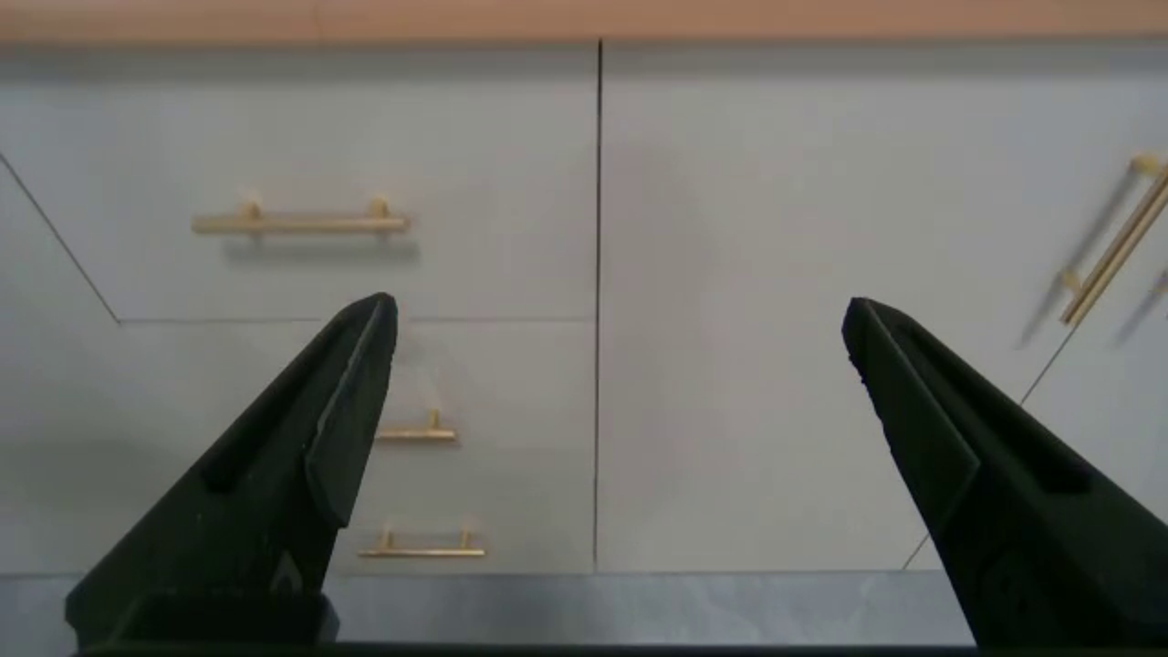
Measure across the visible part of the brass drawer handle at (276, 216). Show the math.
Actual size: about 12.9 cm
Endpoints: (194, 218), (389, 215)
Size in the image = sqrt((389 - 194)^2 + (218 - 215)^2) = 195 px
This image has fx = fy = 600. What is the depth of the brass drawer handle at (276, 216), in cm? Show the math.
Depth = focal length * actual size / size in the image = 600 * 12.9 / 195 = 39.7 cm
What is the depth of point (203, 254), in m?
0.421
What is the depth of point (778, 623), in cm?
76.7
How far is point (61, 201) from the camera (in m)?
0.393
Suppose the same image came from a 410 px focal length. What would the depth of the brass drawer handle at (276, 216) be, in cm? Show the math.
Depth = focal length * actual size / size in the image = 410 * 12.9 / 195 = 27.1 cm
